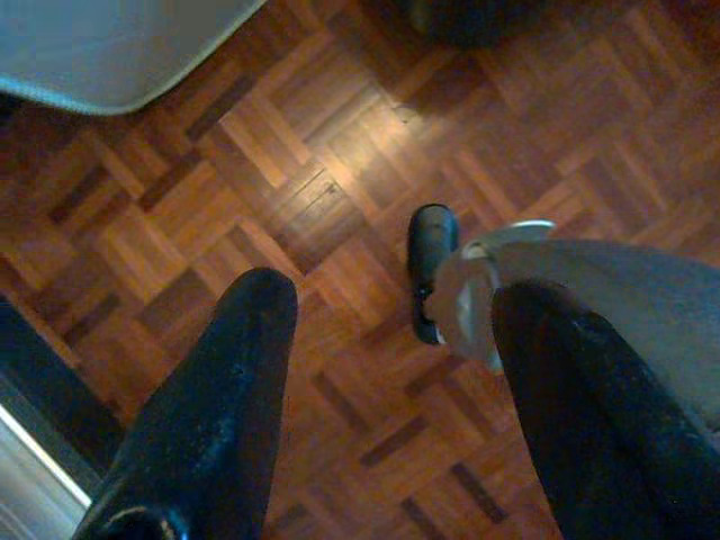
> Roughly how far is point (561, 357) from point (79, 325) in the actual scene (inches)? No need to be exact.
A string stretched from point (561, 357) to point (79, 325) would measure 31 inches.
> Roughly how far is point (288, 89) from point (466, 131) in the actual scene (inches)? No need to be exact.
A string stretched from point (288, 89) to point (466, 131) would measure 10 inches.
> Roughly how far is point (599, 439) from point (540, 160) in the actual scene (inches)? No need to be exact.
A string stretched from point (599, 439) to point (540, 160) would measure 25 inches.
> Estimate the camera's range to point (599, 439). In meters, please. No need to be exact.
The distance from the camera to point (599, 439) is 0.06 meters.
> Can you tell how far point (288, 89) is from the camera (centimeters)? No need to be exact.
Point (288, 89) is at a depth of 63 centimeters.
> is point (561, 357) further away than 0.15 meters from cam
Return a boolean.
false
